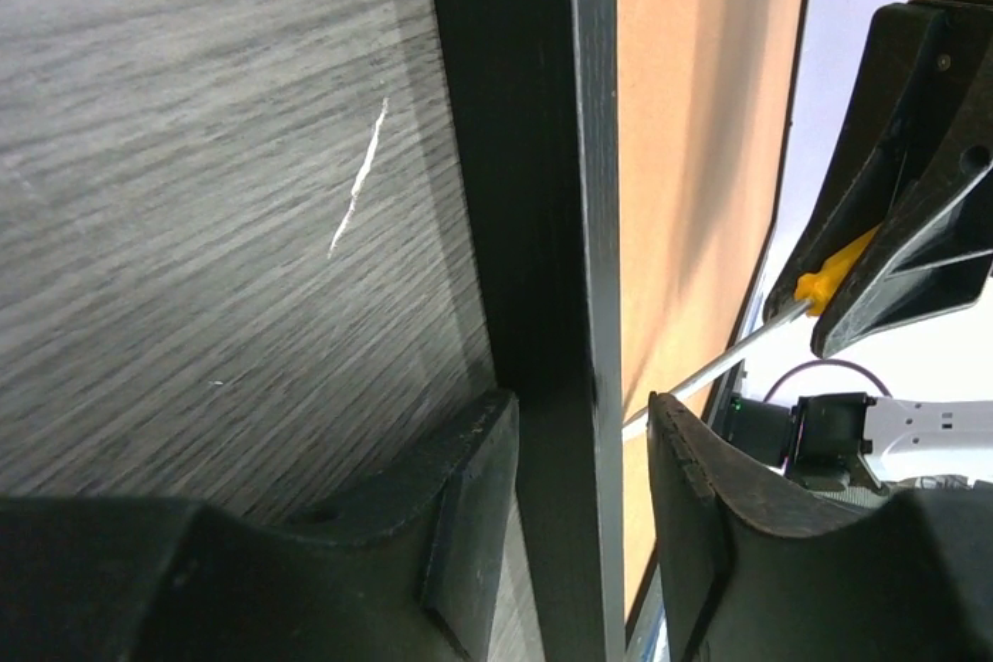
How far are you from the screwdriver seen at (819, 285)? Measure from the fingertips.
116 mm
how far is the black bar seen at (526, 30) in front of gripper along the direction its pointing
19 mm
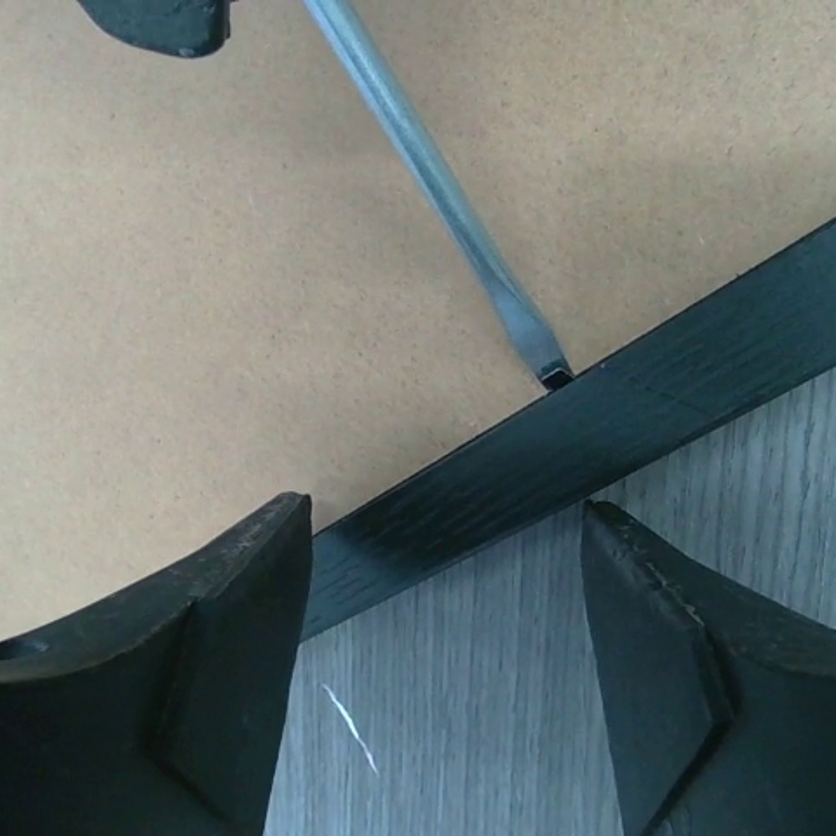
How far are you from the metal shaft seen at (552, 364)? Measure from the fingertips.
37 mm
